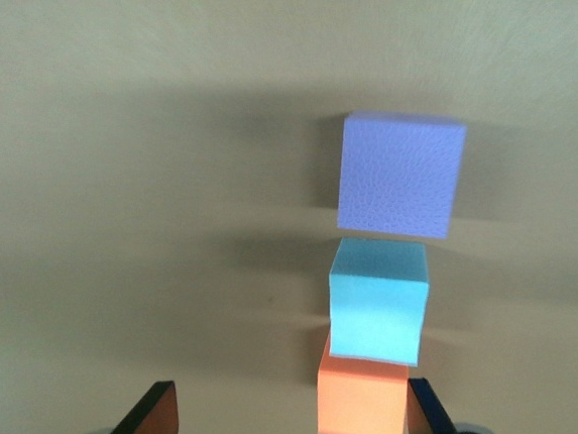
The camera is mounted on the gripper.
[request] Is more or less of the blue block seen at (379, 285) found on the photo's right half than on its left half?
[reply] More
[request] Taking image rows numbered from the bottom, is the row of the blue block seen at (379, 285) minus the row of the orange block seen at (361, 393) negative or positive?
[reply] Positive
